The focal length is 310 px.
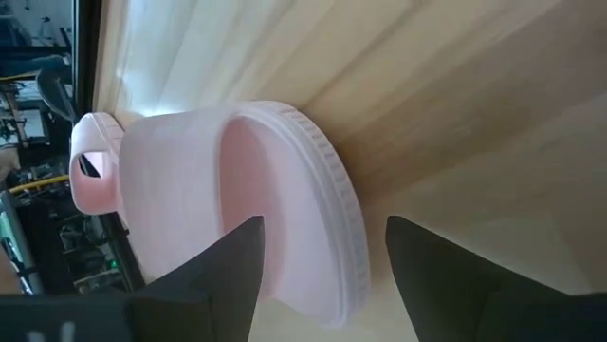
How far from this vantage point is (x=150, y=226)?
163 millimetres

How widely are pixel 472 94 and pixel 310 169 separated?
5.9cm

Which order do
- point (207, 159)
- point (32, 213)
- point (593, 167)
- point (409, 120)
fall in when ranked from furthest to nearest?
point (32, 213) > point (207, 159) > point (409, 120) > point (593, 167)

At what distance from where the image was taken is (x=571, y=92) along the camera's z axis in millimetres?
75

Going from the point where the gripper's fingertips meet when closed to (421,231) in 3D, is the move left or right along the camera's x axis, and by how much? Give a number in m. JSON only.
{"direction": "right", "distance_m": 0.026}

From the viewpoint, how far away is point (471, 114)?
9.2cm

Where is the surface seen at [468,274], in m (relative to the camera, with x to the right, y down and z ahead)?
(0.036, 0.022, 0.064)

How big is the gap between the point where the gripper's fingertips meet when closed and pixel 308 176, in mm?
20

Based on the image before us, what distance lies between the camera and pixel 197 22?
7.44 inches

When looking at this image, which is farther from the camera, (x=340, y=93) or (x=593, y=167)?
(x=340, y=93)

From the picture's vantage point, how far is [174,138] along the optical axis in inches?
5.58

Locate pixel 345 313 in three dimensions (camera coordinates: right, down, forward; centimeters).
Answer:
(1.8, 5.5, 11.8)

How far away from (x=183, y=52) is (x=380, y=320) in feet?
0.67

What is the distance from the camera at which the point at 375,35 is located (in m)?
0.11

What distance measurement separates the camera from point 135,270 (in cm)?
49.9

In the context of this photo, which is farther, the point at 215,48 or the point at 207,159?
the point at 215,48

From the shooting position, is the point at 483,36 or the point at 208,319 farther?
the point at 483,36

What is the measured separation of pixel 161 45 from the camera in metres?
0.23

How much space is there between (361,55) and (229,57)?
0.09m

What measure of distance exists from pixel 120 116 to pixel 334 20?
32.2 cm

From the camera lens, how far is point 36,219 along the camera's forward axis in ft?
2.31

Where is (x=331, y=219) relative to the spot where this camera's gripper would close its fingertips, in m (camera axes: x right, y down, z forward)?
(0.002, -0.001, 0.005)

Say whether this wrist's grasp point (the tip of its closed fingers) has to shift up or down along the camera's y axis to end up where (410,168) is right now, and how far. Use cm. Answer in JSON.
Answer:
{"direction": "up", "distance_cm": 2.0}

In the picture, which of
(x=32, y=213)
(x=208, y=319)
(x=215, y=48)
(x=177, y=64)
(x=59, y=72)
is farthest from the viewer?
(x=32, y=213)

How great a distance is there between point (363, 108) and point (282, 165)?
4.1cm

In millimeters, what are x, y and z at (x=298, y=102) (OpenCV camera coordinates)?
(0, -33, 144)

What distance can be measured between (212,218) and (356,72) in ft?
0.28
